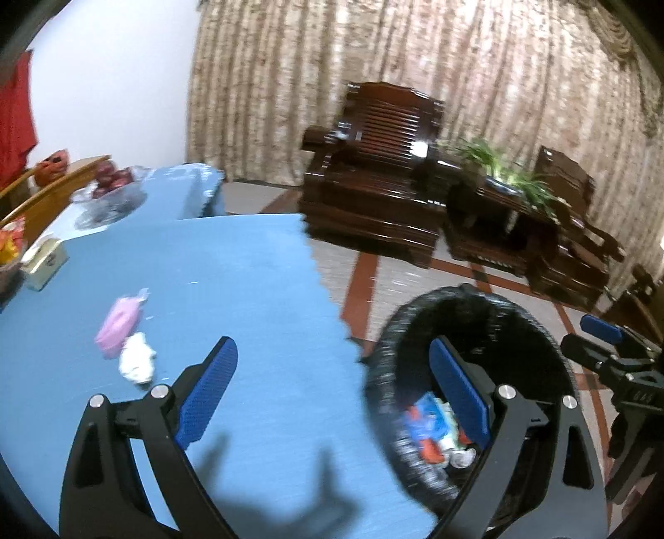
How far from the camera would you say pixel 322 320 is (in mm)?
336

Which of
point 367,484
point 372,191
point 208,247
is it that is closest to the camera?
point 367,484

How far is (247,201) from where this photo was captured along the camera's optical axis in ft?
5.989

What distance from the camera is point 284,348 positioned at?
0.950ft

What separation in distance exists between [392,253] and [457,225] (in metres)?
0.524

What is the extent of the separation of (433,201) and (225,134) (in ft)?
6.238

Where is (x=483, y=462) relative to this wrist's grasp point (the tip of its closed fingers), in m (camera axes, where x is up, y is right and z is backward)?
(-0.012, 0.037, 0.090)

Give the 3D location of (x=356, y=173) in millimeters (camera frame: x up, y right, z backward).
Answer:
(608, 138, -1497)

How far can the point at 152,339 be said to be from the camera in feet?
0.841

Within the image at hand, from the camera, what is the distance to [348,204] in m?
1.302

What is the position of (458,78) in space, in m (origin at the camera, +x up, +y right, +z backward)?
(1.459, 0.940, -1.332)

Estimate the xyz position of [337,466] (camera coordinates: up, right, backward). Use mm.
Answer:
(-179, 3, -185)

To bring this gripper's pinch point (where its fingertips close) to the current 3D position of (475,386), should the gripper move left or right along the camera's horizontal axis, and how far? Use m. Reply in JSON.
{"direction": "right", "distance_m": 0.048}

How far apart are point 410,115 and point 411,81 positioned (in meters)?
0.320

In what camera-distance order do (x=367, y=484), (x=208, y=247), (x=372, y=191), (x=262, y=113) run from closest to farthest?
1. (x=367, y=484)
2. (x=208, y=247)
3. (x=372, y=191)
4. (x=262, y=113)

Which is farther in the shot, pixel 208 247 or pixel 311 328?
pixel 208 247

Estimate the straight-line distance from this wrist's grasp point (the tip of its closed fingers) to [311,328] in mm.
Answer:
195

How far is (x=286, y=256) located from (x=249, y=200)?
5.284 feet

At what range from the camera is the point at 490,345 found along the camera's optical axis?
14.55 inches

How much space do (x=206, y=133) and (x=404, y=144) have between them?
1817mm

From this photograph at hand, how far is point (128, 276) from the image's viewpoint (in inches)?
13.10

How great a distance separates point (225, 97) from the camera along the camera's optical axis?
174.7 cm

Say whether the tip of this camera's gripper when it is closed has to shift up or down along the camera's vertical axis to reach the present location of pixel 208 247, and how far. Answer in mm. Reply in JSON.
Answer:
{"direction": "up", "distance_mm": 79}

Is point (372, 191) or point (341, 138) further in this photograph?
point (341, 138)

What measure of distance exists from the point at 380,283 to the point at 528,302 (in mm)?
1004

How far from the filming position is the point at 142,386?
204 mm

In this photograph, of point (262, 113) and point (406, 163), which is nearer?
point (406, 163)
